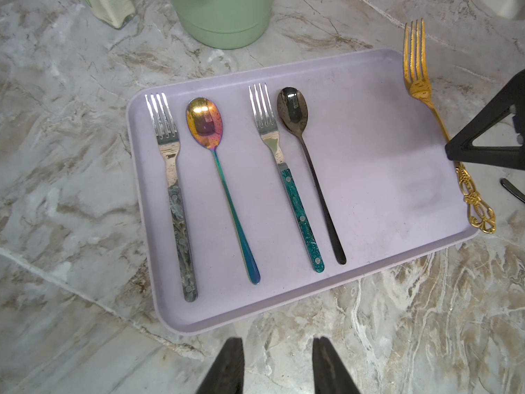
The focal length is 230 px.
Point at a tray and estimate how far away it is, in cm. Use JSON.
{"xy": [384, 144], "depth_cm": 30.3}
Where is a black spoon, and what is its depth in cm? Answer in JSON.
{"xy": [292, 108], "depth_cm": 28.3}
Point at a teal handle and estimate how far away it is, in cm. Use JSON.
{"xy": [289, 178], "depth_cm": 26.8}
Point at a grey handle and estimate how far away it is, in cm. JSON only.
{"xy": [171, 169], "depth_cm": 26.1}
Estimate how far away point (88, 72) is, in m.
0.289
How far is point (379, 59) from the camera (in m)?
0.340
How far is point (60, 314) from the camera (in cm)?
22.1
